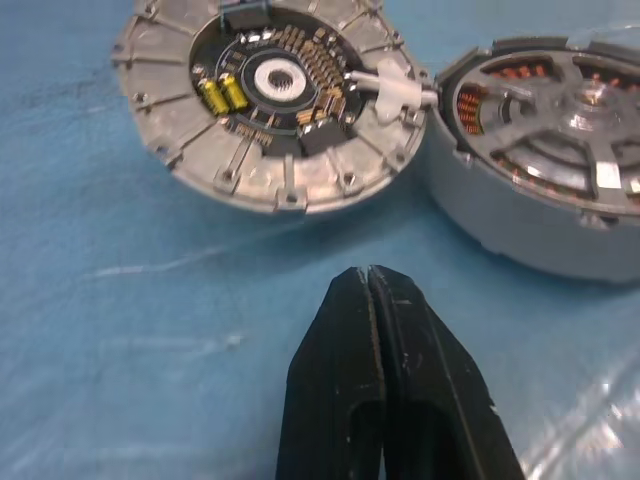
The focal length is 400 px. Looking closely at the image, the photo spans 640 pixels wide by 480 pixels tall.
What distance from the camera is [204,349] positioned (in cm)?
10.8

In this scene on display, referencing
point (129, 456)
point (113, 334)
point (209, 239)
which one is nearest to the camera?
point (129, 456)

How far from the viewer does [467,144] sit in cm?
11.4

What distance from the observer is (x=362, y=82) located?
124mm

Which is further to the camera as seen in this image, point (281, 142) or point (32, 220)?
point (32, 220)

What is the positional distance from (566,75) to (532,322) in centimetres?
8.7

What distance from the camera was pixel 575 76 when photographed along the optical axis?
131 millimetres

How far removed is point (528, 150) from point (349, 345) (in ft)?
0.281

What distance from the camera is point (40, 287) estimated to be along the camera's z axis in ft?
0.405

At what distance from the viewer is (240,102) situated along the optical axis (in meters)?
0.115

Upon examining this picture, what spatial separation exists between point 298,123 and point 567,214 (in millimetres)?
78

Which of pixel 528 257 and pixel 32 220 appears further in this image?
pixel 32 220

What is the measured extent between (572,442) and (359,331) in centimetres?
6.4

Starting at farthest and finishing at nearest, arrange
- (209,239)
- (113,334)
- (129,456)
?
(209,239) > (113,334) > (129,456)

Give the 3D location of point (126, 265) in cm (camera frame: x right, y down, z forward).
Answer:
(-6.4, 0.7, 12.8)

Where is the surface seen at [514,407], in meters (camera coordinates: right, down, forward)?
(0.048, 0.040, 0.096)

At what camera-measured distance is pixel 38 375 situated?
4.15 inches

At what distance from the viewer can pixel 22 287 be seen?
0.124 metres

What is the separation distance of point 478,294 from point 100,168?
15.2 cm

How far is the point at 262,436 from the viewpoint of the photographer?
0.307 feet

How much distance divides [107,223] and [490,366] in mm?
134

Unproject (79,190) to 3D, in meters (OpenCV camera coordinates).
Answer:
(-0.095, -0.022, 0.151)

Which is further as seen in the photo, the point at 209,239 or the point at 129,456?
the point at 209,239
